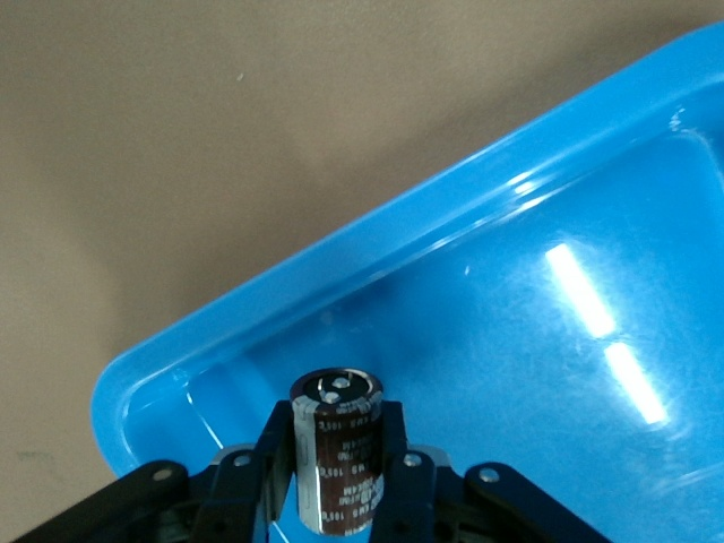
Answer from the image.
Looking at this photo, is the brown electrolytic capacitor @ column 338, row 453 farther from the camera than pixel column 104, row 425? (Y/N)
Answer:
N
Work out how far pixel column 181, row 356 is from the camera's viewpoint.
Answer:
about 151 mm
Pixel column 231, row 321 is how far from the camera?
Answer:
about 144 mm
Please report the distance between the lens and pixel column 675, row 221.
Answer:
about 142 mm
